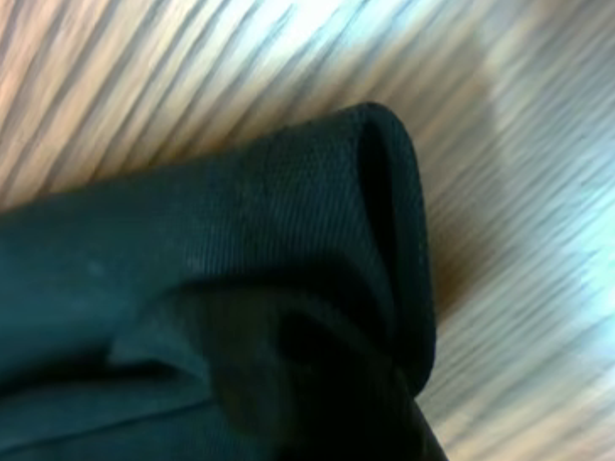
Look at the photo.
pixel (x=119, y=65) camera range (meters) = 0.138
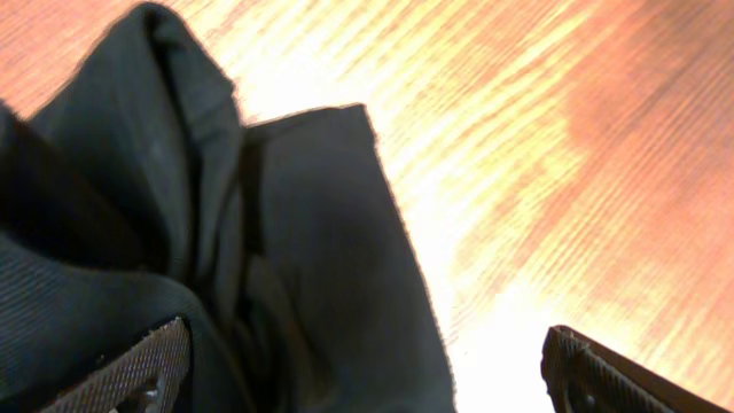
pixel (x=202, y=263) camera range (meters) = 0.155
